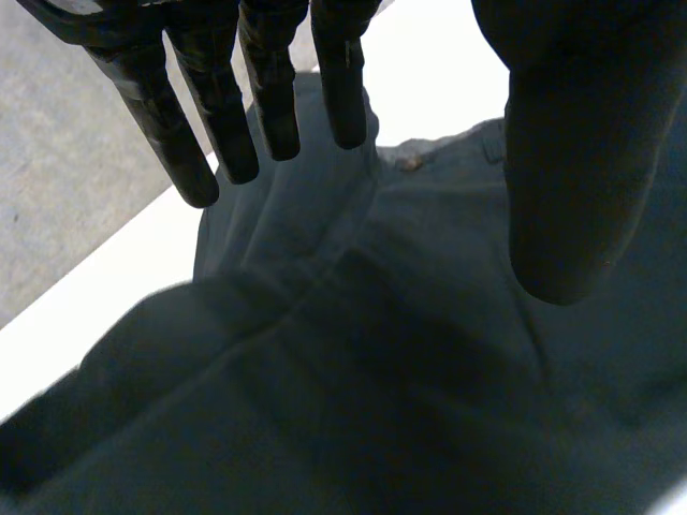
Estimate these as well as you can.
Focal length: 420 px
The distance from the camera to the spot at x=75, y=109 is 58.9 centimetres.
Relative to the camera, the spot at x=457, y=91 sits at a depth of 43.4 centimetres.
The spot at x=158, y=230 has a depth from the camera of 57.2 centimetres.
